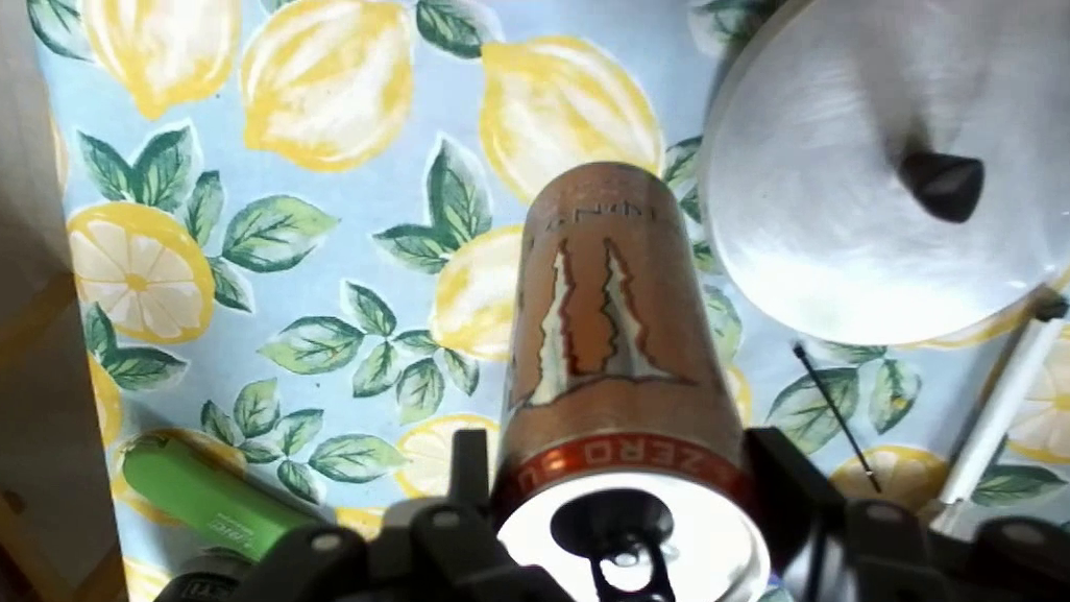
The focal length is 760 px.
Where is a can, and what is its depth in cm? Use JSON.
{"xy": [623, 422], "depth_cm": 14.2}
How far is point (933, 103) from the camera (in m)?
0.278
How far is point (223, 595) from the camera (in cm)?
44.1
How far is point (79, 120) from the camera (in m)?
0.342
